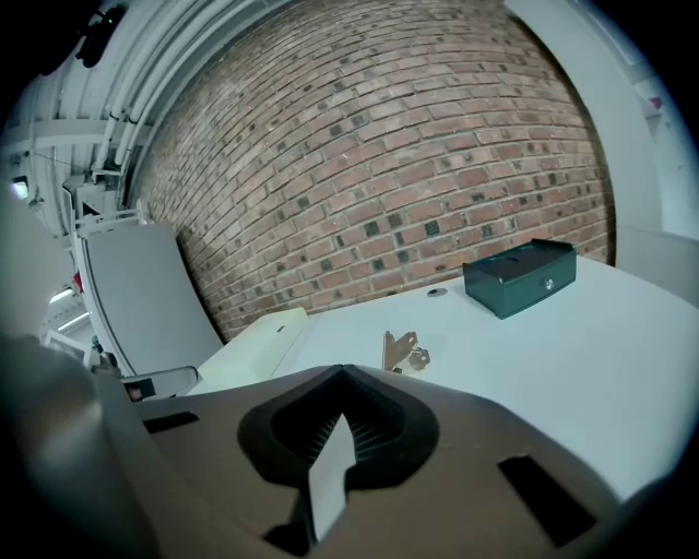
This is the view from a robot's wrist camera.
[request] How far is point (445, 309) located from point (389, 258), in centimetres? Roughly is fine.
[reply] 25 centimetres
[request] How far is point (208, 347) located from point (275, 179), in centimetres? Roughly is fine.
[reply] 92 centimetres
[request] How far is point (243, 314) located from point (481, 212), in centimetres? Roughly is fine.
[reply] 111 centimetres
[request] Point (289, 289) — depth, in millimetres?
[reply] 662 millimetres
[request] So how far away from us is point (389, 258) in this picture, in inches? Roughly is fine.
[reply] 21 inches
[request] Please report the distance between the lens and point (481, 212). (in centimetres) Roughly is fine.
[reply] 41 centimetres
